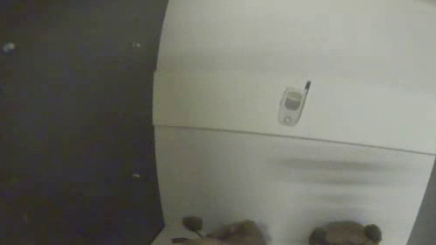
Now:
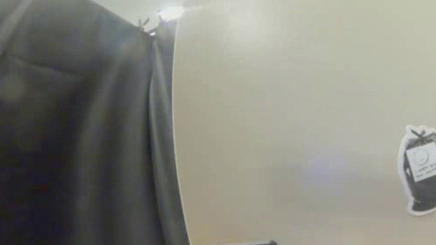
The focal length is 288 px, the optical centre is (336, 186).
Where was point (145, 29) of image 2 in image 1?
out of view
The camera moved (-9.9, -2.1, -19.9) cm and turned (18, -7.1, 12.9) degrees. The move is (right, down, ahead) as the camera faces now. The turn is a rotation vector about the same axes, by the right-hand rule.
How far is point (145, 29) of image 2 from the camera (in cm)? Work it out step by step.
In image 1: out of view, so can't triangulate
Depth by eye ≈ 80.3 cm
